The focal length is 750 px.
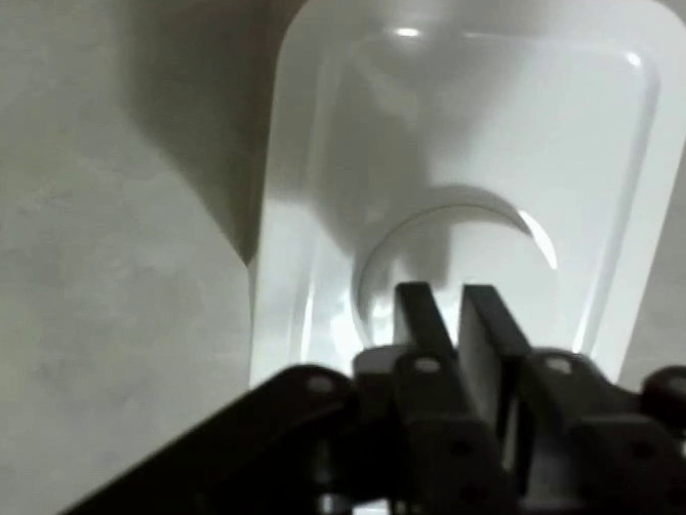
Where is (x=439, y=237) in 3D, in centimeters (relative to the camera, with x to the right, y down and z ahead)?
(2.4, -0.5, 18.8)

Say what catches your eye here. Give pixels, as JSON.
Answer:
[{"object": "lid", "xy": [524, 113]}]

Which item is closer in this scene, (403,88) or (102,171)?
(403,88)

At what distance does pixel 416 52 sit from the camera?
0.18 m

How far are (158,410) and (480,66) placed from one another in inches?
10.82

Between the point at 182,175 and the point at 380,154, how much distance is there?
0.574 ft

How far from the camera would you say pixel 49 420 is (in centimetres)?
38.4

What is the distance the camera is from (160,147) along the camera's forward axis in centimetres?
33.7

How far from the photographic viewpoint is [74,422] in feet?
1.27

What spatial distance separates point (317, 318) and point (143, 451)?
0.766 ft

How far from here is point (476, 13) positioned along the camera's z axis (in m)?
0.18

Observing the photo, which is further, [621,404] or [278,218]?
[278,218]

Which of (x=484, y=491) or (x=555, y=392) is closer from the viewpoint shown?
(x=484, y=491)

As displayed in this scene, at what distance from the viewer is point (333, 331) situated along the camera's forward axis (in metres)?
0.21

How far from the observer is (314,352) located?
21.0 cm

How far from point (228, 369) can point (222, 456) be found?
0.29 meters

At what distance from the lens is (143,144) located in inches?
13.23

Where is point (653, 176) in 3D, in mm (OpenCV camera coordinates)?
(81, -21, 199)
